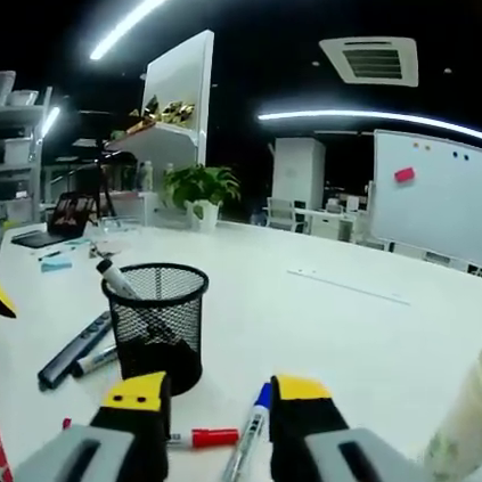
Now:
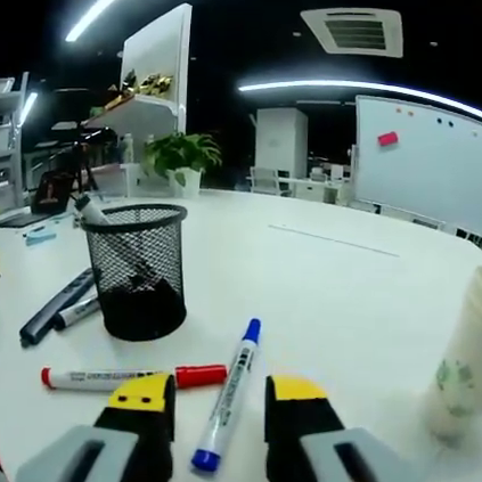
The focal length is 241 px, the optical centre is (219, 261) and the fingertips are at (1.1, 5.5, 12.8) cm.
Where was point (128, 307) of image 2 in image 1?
[145, 359]
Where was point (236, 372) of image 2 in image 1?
[247, 438]
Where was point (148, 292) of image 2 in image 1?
[165, 345]
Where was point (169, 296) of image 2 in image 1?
[187, 356]
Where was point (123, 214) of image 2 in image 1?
[144, 274]
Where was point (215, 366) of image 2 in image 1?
[228, 430]
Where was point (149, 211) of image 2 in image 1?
[170, 270]
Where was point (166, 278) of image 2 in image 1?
[186, 340]
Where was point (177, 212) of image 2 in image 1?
[199, 281]
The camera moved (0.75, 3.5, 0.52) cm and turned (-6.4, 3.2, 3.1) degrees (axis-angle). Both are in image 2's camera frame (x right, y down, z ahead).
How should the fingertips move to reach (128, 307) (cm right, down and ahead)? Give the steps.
Match in image 1: (145, 359)
Lens distortion: too large to triangulate
Estimated depth: about 17.2 cm
Right of the camera: about -7.0 cm
Down from the camera: about 3.5 cm
Offset = (right, down, depth) - fingertips = (-7.0, 3.5, 17.2) - (1.1, 5.5, 12.8) = (-8.1, -2.0, 4.4) cm
Is that point where the fingertips would close? no
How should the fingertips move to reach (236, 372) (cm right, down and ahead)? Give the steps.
Match in image 1: (247, 438)
Lens distortion: too large to triangulate
Estimated depth: about 14.1 cm
Right of the camera: about 1.1 cm
Down from the camera: about 7.0 cm
Offset = (right, down, depth) - fingertips = (1.1, 7.0, 14.1) - (1.1, 5.5, 12.8) = (0.0, 1.5, 1.3) cm
Is that point where the fingertips would close? maybe
